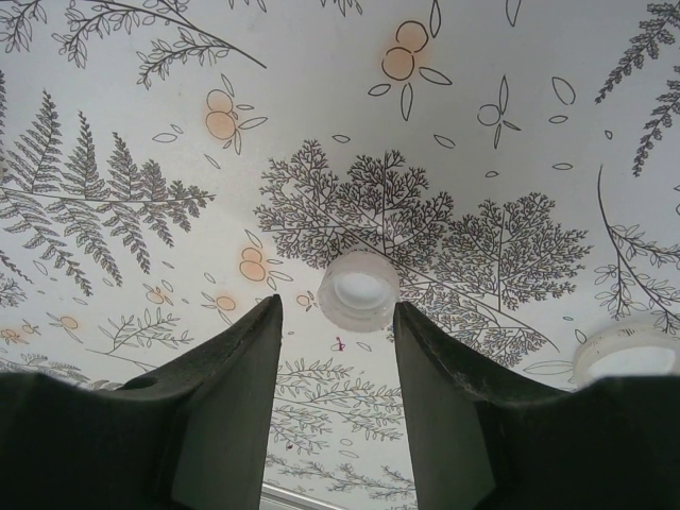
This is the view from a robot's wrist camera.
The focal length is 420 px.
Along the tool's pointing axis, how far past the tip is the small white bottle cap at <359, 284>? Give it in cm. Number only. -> 1.4
